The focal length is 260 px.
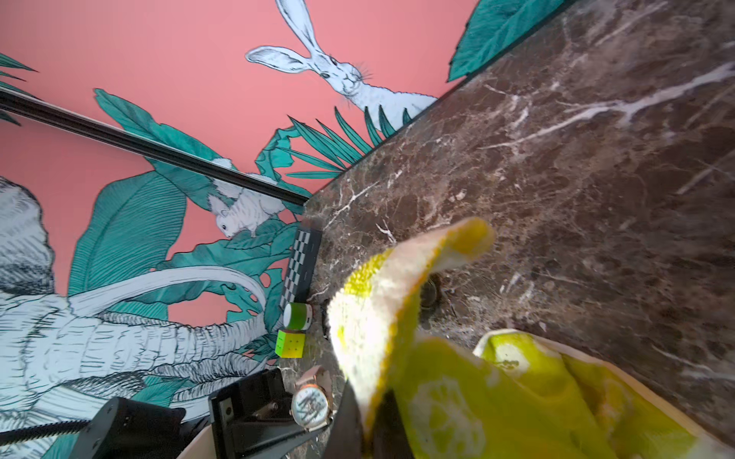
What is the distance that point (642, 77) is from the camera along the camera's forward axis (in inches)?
8.63

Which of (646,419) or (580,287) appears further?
(580,287)

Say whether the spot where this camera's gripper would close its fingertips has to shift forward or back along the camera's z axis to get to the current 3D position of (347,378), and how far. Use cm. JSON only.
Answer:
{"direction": "back", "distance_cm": 1.8}

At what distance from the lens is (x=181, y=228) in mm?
741

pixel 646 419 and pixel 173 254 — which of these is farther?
pixel 173 254

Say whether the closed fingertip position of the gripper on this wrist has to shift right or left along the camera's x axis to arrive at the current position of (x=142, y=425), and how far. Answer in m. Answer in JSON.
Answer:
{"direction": "left", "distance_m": 0.199}

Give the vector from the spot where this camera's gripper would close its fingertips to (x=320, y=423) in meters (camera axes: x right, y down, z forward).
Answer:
(-0.035, 0.089, 0.110)

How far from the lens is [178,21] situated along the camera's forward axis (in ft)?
1.323

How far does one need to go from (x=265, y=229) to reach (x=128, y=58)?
1.649 feet

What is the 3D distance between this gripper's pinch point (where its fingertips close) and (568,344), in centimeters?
22.1

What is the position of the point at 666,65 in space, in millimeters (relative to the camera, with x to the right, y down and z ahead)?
(246, -129, 209)

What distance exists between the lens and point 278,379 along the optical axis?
27.9cm

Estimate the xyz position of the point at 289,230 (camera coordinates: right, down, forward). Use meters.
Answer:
(-0.265, -0.018, 0.922)

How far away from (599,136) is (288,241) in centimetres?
84.0

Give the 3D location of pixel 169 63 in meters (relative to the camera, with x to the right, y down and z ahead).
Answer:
(-0.360, -0.299, 0.476)

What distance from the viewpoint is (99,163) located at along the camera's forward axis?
661mm

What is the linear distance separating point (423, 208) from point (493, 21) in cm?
24.9

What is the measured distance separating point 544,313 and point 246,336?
2.618 feet

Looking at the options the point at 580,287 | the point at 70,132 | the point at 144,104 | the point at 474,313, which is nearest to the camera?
the point at 580,287

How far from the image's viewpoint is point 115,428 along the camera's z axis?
0.213 meters

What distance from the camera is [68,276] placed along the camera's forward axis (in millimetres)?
600

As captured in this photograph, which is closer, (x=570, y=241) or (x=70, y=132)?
(x=570, y=241)

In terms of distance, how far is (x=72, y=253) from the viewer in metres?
0.610

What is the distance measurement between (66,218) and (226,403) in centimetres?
71.6

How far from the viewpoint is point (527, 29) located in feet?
1.127

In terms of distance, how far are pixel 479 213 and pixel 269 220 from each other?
73.3 centimetres

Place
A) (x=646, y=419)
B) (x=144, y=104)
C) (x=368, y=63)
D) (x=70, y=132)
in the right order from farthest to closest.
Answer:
(x=70, y=132), (x=144, y=104), (x=368, y=63), (x=646, y=419)
